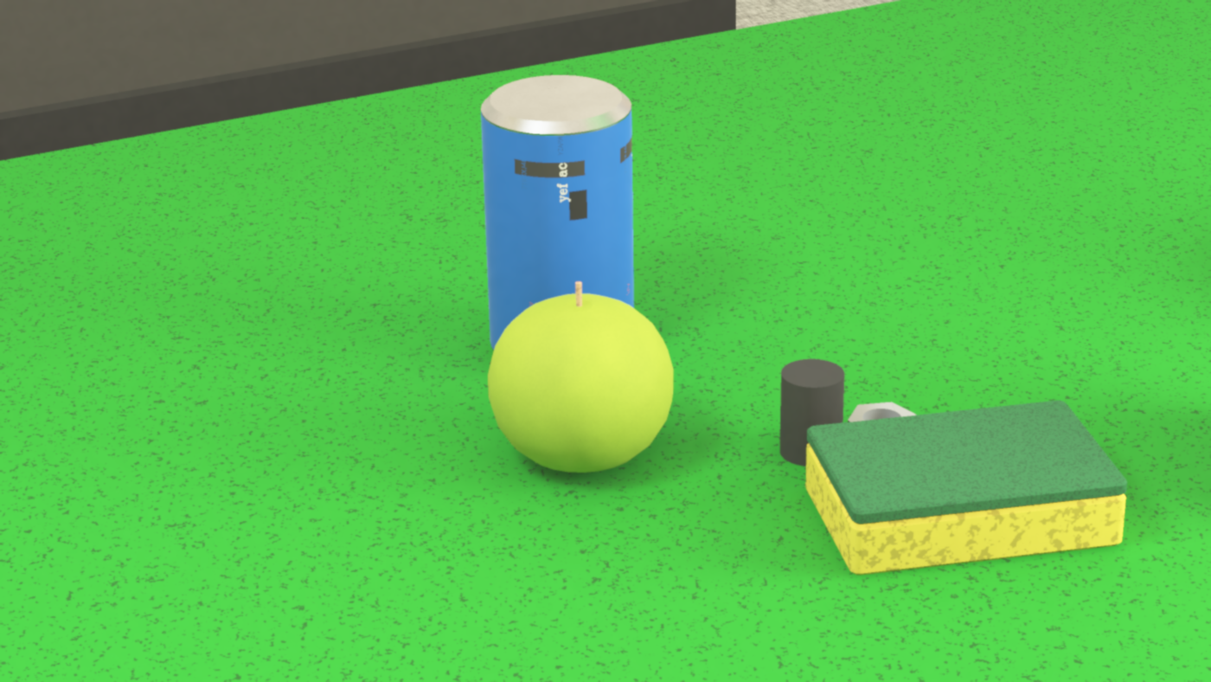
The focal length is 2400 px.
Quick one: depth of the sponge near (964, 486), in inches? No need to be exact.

36 inches

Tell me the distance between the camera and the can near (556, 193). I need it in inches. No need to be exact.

41 inches

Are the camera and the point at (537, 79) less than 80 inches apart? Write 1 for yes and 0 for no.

1

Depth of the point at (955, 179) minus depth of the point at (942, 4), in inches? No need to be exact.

-10 inches

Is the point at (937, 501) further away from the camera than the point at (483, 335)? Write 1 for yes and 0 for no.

0

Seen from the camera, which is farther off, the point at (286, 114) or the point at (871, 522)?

The point at (286, 114)

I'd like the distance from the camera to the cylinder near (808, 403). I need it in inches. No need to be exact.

39 inches

